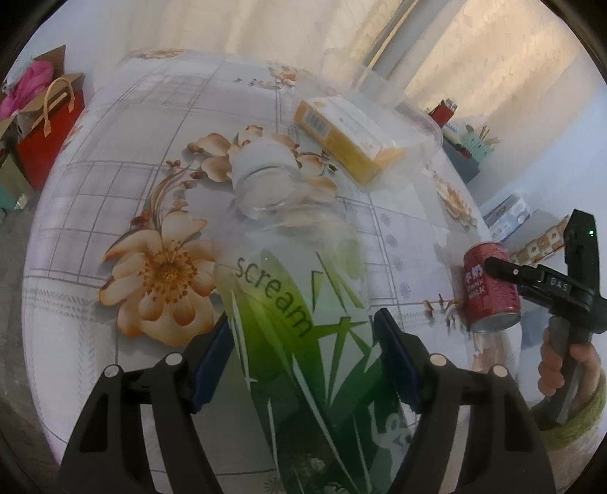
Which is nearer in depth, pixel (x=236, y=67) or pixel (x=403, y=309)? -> Pixel (x=403, y=309).
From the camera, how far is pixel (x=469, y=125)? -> About 35.0 in.
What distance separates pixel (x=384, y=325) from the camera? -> About 3.7 in.
